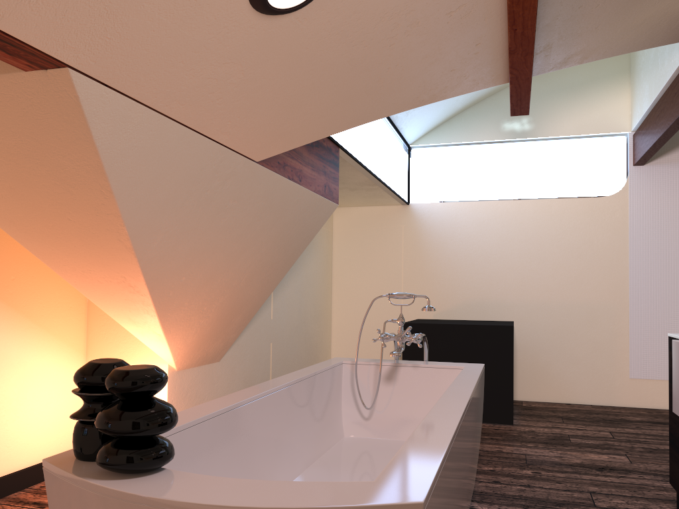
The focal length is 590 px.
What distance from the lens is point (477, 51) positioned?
2.46 meters

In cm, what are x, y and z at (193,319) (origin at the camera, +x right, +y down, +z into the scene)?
(-75, 22, 304)

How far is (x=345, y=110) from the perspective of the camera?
2.43 metres

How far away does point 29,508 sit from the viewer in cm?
273

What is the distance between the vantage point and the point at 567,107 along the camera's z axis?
5.59 metres

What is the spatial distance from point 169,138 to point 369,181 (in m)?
2.96

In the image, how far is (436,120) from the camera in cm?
574

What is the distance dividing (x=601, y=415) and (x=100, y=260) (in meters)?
4.28

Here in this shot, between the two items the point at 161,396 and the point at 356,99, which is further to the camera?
the point at 161,396

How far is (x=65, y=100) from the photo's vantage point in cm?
154

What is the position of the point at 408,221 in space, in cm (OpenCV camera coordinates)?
(70, -58, 595)

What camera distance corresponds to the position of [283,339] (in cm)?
487

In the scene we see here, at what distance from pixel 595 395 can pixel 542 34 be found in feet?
12.7

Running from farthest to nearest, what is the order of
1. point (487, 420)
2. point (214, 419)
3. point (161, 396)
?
1. point (487, 420)
2. point (161, 396)
3. point (214, 419)

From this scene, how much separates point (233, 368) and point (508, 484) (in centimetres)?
191

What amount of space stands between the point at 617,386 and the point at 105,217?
4.88 metres

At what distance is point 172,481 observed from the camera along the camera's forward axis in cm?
111

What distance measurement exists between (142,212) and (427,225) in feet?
13.6

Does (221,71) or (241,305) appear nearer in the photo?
(221,71)

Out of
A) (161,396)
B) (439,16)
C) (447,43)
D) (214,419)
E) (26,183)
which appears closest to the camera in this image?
(214,419)

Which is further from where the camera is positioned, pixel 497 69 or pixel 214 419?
pixel 497 69

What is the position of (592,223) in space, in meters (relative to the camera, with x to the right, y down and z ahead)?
(2.35, -0.50, 5.45)

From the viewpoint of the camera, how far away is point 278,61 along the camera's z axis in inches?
73.7
